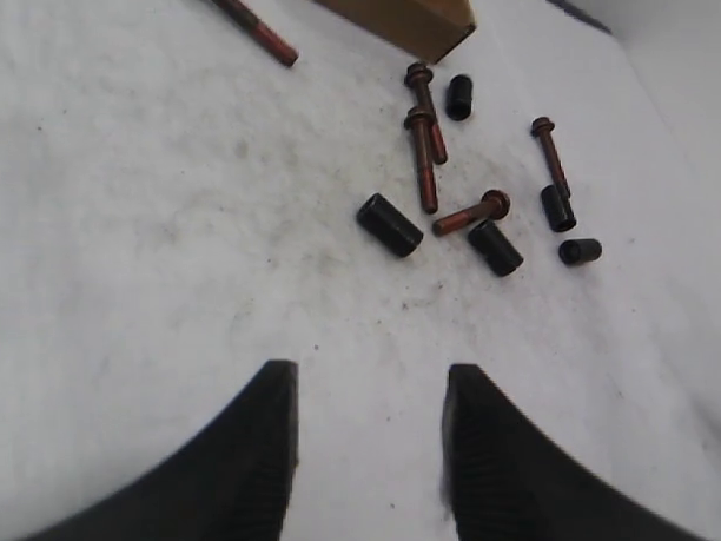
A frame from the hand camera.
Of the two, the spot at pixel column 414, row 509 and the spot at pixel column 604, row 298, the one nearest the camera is the spot at pixel column 414, row 509.
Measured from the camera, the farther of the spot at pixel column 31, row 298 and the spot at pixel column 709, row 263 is the spot at pixel column 709, row 263.
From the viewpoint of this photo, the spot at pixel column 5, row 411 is 0.17 m away.
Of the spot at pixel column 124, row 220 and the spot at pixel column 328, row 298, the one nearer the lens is the spot at pixel column 124, row 220.
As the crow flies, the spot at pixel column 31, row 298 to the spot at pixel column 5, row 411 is 0.04 m.
